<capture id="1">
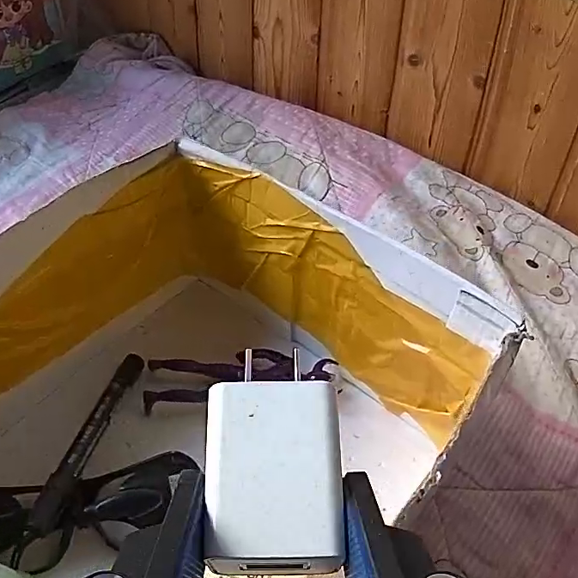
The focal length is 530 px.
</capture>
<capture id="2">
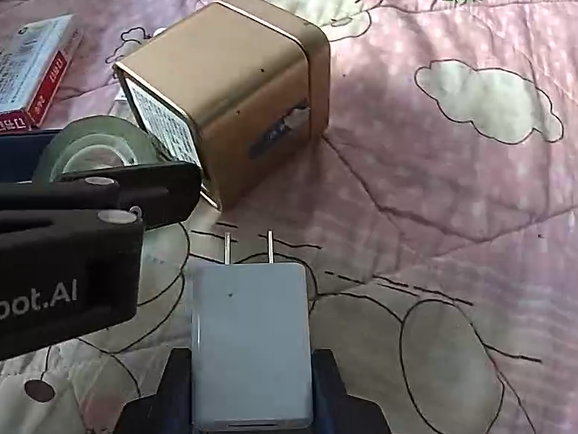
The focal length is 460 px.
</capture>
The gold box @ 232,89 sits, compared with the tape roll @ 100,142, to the right in the photo.
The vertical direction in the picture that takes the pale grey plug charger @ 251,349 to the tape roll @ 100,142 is up.
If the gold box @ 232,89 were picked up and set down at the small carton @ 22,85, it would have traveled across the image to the left.
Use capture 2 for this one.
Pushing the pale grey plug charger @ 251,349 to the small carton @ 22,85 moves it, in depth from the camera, farther
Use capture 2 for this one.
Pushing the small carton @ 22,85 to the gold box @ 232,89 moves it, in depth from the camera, closer
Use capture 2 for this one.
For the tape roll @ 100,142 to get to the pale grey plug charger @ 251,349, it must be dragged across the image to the right.
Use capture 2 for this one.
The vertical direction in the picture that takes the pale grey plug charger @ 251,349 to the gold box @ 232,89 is up.
